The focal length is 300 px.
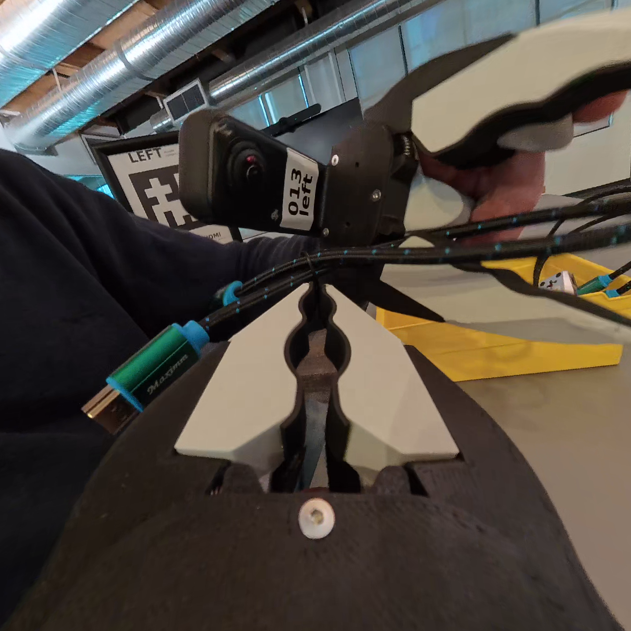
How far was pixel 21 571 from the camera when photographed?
0.187 meters

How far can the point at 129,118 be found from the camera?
15.764 feet

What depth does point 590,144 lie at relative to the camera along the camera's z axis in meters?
3.862

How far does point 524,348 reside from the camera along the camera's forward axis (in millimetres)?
357

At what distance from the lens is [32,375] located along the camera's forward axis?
0.772ft

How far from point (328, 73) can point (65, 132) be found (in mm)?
3595

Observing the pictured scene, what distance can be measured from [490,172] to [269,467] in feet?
0.552

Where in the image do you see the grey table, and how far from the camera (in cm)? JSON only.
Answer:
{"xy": [573, 440], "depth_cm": 27.9}

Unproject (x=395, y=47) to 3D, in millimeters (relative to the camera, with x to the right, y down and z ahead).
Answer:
(1105, -3676, 4073)

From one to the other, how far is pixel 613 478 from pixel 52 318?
0.495 meters

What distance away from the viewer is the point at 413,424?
0.229 ft

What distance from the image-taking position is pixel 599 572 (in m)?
0.193

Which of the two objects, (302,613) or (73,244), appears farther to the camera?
(73,244)

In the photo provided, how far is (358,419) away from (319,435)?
384 mm

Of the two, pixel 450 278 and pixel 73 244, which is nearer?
pixel 450 278

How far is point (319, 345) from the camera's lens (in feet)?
6.475

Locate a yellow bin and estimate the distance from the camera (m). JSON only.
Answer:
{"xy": [497, 348], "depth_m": 0.364}

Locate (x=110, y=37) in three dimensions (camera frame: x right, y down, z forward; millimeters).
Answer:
(-2276, -3083, 3297)

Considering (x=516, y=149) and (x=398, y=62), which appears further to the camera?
(x=398, y=62)
